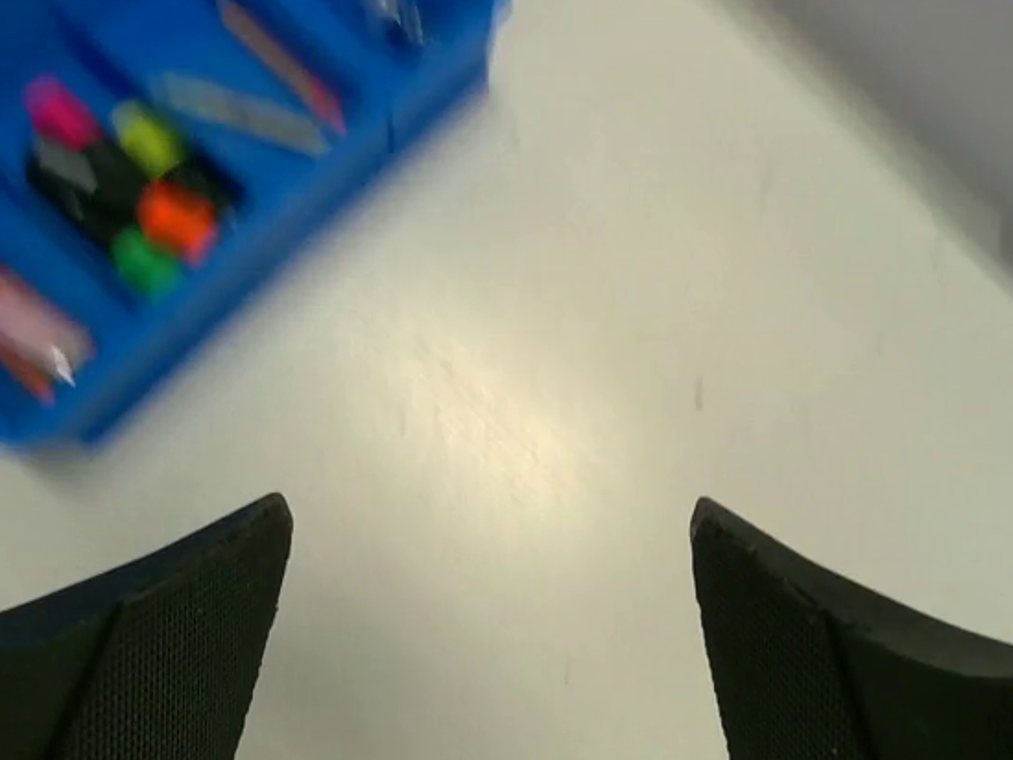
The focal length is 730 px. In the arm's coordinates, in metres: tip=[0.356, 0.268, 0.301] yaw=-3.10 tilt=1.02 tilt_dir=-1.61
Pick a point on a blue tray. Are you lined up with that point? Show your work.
Blue tray: pixel (106, 32)
Where the gripper would land if it went straight down: (444, 516)
Gap right in the picture ≈ -0.211 m
Gap up in the picture ≈ 0.285 m
Picture right, in the arm's axes = (cos(yaw), sin(yaw)) = (cos(-3.10), sin(-3.10)) = (-0.999, -0.042)
Picture up, in the arm's axes = (-sin(yaw), cos(yaw)) = (0.042, -0.999)
Move = gap right × picture right + gap up × picture up = -0.211 × (-0.999, -0.042) + 0.285 × (0.042, -0.999) = (0.223, -0.276) m
Goal = tip + move = (0.356, 0.268) + (0.223, -0.276) = (0.579, -0.008) m
Length of the move = √(0.223² + (-0.276)²) = 0.355 m
Lined up (within 0.02 m)? 0.355 ≥ 0.02, so no
